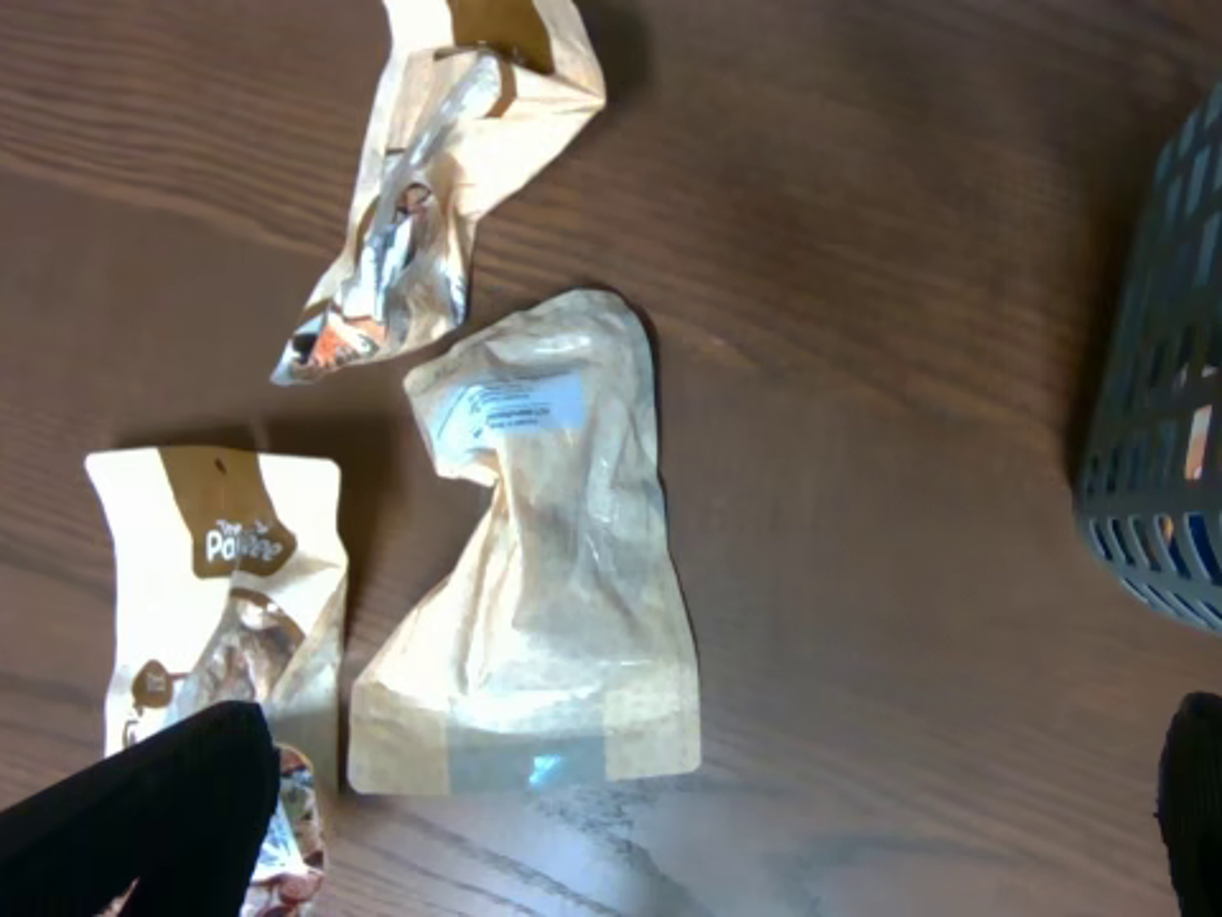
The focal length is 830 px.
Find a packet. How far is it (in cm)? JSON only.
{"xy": [523, 689], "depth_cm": 36.0}
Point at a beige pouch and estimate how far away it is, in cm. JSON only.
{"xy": [230, 551], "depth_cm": 39.0}
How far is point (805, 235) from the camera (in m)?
0.404
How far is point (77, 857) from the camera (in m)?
0.069
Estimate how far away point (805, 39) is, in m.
0.415
